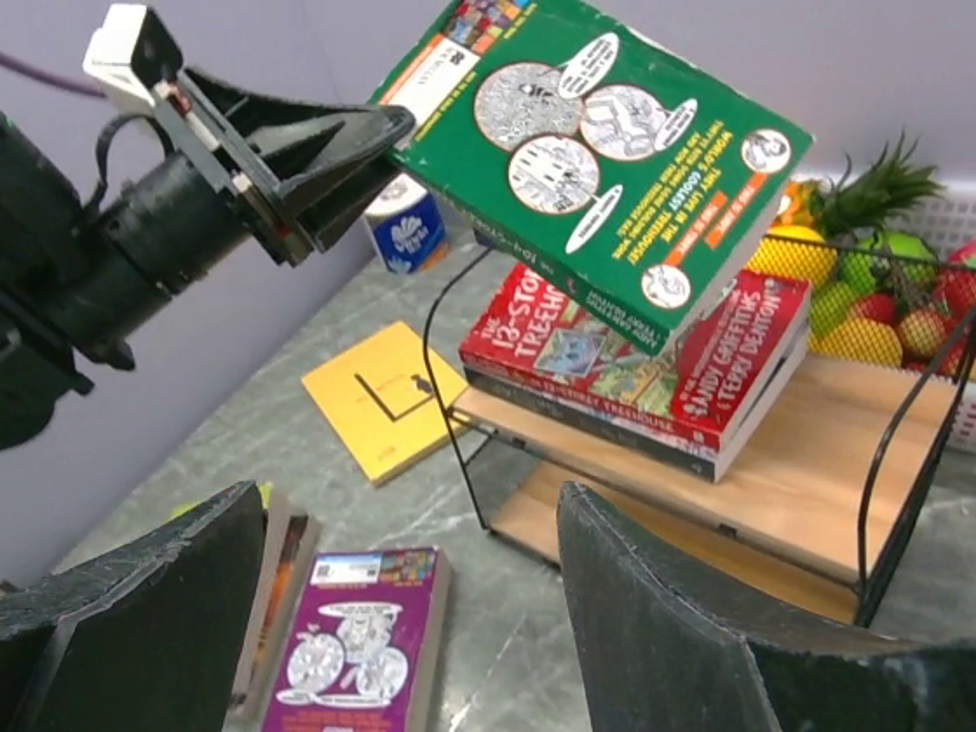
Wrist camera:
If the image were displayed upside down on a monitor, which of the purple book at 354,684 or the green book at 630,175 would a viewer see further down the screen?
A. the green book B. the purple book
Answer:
A
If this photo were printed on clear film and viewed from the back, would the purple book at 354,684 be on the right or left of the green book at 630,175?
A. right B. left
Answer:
A
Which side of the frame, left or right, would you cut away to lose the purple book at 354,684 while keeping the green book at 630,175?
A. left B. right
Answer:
A
